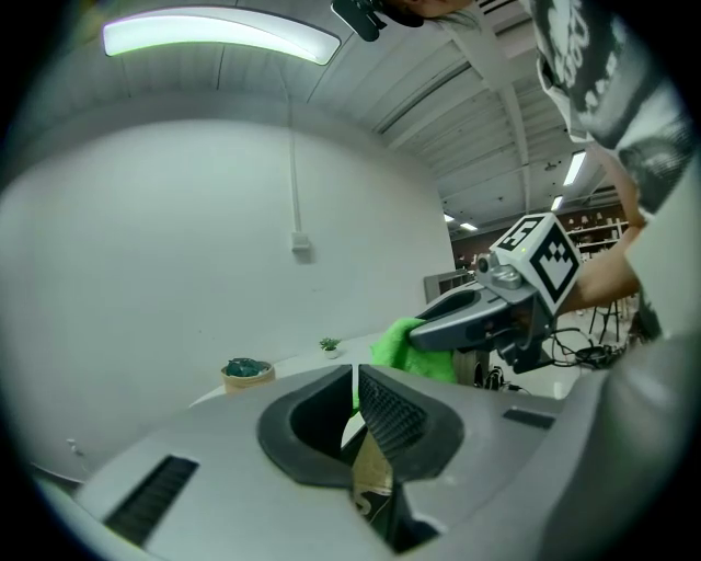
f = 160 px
The distance between the camera and the surface at (233,338) comes out to 629 mm.
The distance between the camera and the surface at (222,324) comes out to 610 mm.
Checking the surface at (423,302) against the surface at (220,158), the farther from the camera turns out to be the surface at (423,302).
